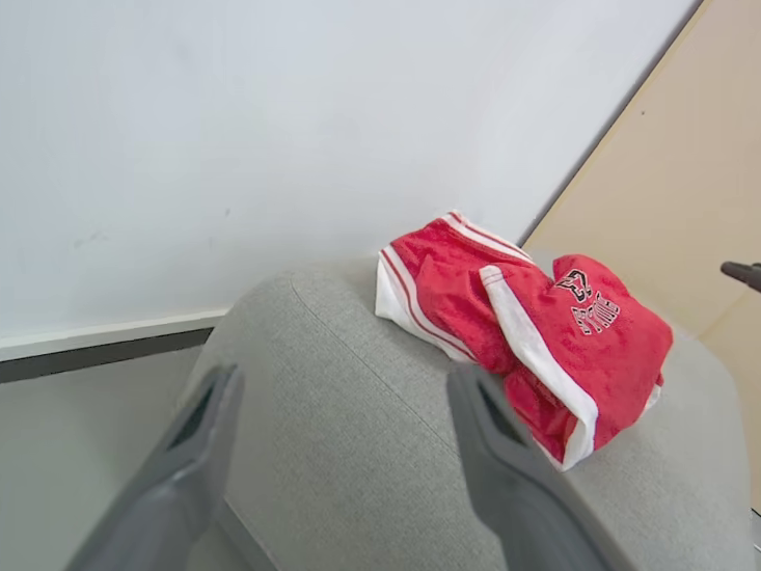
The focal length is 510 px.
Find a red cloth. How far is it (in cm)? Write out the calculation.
Pixel: (562, 332)
Opposite edges: (420, 230), (639, 416)
Size in pixels = sqrt((639 - 420)**2 + (416 - 230)**2) = 287 px
Physical size ~ 24.9 cm
Depth = focal length * physical size / size in pixels = 510 * 24.9 / 287 = 44.2 cm
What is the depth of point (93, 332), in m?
0.68
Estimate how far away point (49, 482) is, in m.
0.57
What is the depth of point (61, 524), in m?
0.54
